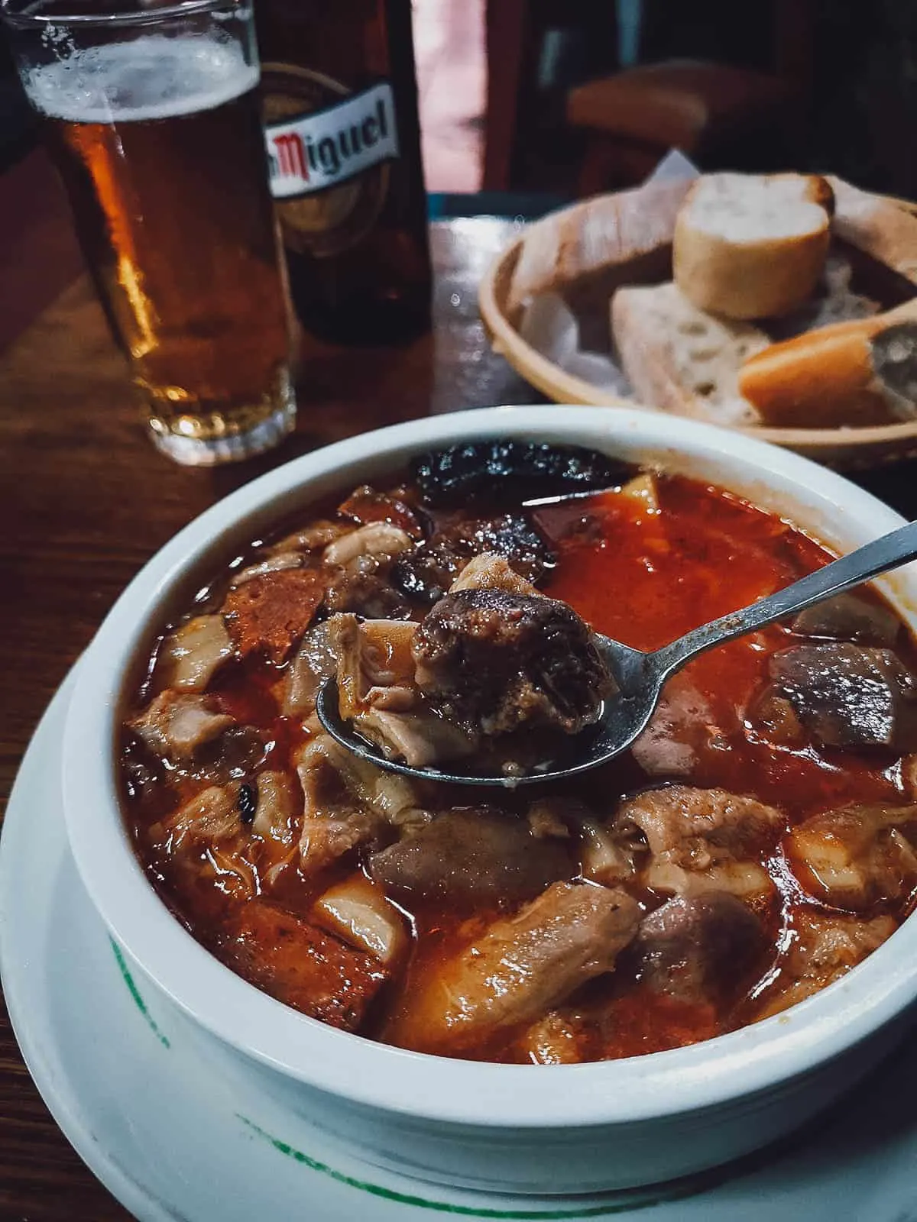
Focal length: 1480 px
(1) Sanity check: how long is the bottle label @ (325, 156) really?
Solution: 0.060 m or so.
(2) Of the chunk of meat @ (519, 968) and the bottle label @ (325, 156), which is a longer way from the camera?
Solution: The bottle label sits farther back.
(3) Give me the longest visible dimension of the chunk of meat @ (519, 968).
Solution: Around 0.058 m long.
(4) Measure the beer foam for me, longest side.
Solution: That's around 0.065 m.
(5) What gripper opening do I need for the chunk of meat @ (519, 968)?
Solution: roughly 0.021 m
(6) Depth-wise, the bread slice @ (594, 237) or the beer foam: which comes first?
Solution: Pretty sure it's the beer foam.
